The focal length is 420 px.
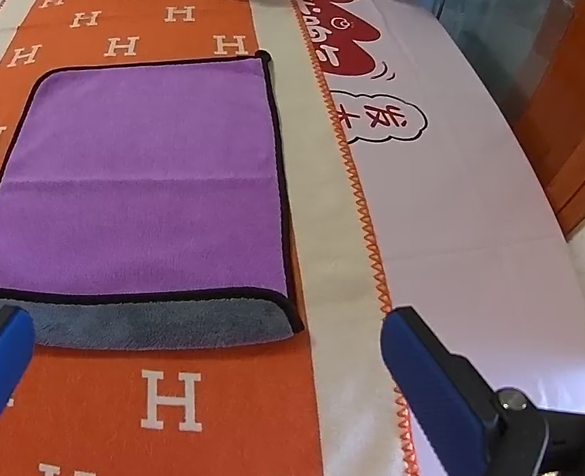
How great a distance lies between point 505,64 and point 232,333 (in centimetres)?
59.4

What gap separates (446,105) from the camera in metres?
0.503

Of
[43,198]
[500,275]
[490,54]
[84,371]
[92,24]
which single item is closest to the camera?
[84,371]

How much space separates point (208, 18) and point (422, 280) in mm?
459

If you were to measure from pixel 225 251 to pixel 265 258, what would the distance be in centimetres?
3.4

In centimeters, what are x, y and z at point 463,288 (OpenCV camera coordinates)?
(16.2, 5.0, 36.8)

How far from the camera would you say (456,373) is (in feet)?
0.292

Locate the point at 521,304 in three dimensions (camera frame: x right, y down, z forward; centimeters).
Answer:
(23.1, 7.1, 36.8)

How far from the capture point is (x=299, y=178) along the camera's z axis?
401mm

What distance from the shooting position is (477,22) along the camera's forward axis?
667 millimetres

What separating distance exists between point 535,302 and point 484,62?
1.499 feet

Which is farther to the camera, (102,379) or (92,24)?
(92,24)

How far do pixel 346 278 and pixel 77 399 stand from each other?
238 millimetres

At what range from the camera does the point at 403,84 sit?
51.1 centimetres

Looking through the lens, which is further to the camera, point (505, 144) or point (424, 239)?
point (505, 144)

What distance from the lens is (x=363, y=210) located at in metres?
0.394

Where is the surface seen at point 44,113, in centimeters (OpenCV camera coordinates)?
(-27.7, -13.8, 39.4)

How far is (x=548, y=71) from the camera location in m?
0.452

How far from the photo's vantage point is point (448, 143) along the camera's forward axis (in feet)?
1.519

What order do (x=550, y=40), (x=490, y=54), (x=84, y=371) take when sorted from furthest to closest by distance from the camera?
(x=490, y=54) → (x=550, y=40) → (x=84, y=371)

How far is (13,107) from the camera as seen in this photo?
0.401 meters

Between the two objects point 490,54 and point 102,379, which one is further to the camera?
point 490,54

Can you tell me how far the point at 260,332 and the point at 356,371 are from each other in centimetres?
8.4
